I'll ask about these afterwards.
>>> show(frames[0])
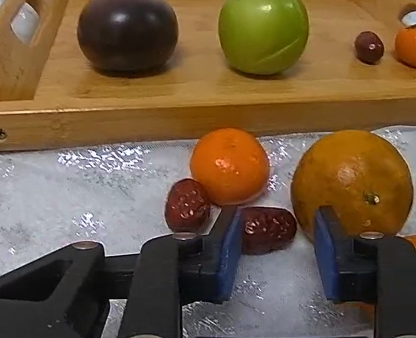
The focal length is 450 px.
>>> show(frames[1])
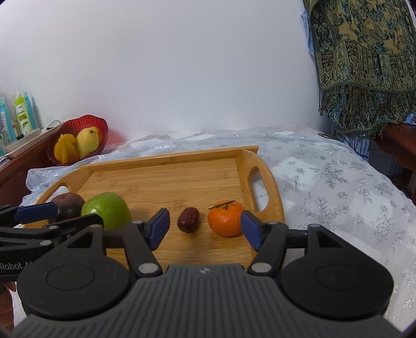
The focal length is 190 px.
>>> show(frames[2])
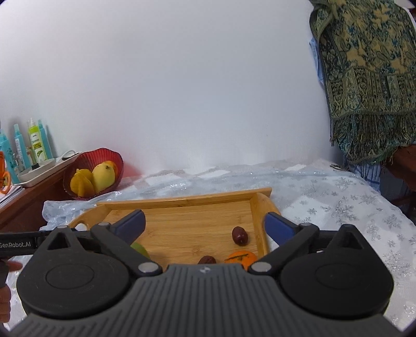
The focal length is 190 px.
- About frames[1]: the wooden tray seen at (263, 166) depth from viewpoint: 25 cm
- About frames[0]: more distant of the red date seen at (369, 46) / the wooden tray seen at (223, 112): the red date
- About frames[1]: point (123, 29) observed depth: 48 cm
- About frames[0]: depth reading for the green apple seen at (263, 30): 26 cm
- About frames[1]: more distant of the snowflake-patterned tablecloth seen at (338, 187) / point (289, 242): the snowflake-patterned tablecloth seen at (338, 187)
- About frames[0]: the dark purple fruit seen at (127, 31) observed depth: 26 cm
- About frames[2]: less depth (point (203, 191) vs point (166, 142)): point (203, 191)
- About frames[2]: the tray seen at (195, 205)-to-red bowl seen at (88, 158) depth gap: 25 cm
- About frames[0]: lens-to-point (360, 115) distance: 25 cm
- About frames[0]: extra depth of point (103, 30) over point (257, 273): 8 cm
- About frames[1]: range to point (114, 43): 51 cm
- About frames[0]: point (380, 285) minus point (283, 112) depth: -15 cm
